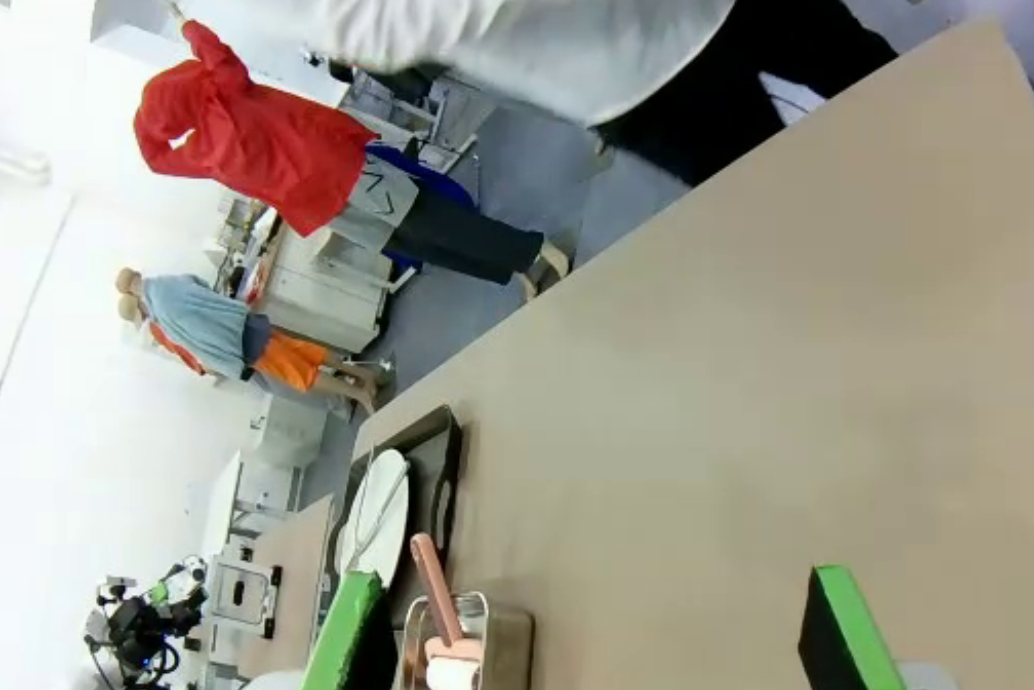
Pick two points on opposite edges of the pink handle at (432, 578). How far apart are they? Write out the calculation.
True size ~ 10.5 cm
Edge pixels: (418, 535), (452, 640)
Size in the image = sqrt((452 - 418)**2 + (640 - 535)**2) = 110 px
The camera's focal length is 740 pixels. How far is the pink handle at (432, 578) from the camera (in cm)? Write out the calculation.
Depth = focal length * true size / size in the image = 740 * 10.5 / 110 = 70.6 cm
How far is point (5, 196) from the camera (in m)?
4.215
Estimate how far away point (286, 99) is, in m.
2.226
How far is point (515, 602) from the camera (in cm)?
69.6
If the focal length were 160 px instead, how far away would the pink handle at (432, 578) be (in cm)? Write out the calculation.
Depth = focal length * true size / size in the image = 160 * 10.5 / 110 = 15.3 cm
